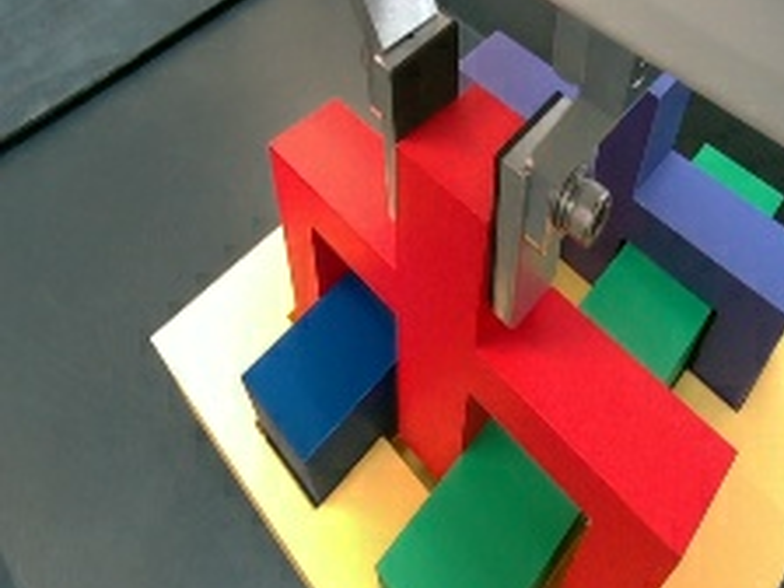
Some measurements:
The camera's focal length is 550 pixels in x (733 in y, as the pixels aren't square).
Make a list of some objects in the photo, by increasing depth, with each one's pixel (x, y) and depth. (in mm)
blue block: [323, 393]; 190 mm
green block: [635, 299]; 205 mm
green block: [708, 159]; 238 mm
purple block: [498, 64]; 242 mm

